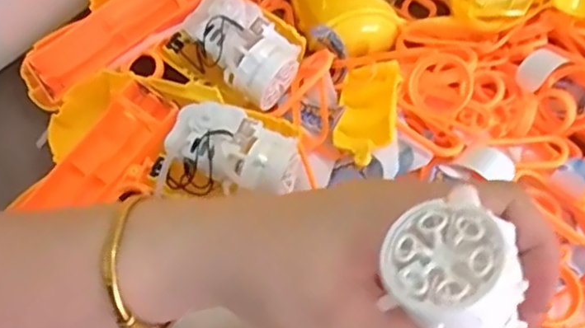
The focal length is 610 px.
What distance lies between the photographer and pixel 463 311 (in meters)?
0.16

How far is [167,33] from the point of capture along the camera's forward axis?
351 mm

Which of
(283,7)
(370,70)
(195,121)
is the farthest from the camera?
(283,7)

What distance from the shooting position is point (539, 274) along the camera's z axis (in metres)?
0.20

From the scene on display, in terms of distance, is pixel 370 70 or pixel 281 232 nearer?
pixel 281 232

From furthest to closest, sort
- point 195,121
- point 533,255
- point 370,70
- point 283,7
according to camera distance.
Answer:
1. point 283,7
2. point 370,70
3. point 195,121
4. point 533,255

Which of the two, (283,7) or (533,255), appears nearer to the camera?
(533,255)

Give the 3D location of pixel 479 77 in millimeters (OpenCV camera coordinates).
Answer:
(105, -49, 350)

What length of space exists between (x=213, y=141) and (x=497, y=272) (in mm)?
178

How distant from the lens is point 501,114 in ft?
1.13

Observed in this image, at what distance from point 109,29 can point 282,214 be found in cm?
20.8

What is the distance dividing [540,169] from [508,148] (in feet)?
0.07

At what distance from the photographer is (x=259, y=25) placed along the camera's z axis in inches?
13.80

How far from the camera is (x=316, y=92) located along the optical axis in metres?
0.35

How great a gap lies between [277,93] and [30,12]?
0.480ft

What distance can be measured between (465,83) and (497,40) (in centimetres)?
3.5

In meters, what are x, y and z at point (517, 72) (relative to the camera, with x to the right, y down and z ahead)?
(0.125, -0.051, 0.345)

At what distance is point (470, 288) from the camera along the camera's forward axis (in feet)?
0.53

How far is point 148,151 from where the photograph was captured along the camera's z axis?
32.0 centimetres

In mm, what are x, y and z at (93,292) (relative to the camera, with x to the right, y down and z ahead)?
(-72, 46, 218)

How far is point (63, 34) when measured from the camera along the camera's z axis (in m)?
0.36
